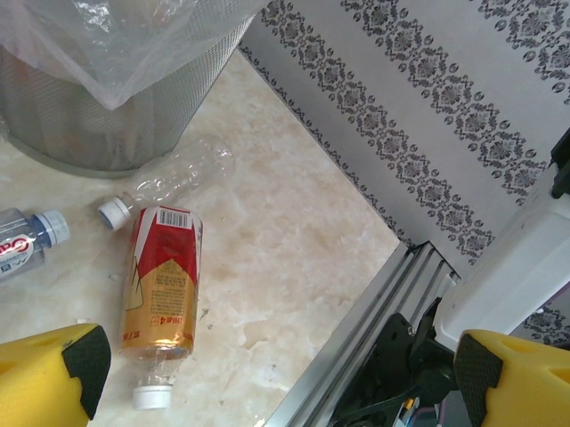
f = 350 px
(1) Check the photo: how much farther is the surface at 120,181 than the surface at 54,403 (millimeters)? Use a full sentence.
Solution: The camera's distance to the surface at 120,181 is greater than its distance to the surface at 54,403 by 337 millimeters.
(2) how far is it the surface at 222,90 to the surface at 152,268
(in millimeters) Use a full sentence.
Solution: The 3D distance between the surface at 222,90 and the surface at 152,268 comes to 382 millimeters.
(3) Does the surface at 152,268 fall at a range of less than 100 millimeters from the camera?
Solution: nope
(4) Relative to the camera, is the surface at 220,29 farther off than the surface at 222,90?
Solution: nope
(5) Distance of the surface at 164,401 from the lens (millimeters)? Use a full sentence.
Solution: The range from the camera to the surface at 164,401 is 284 millimeters.
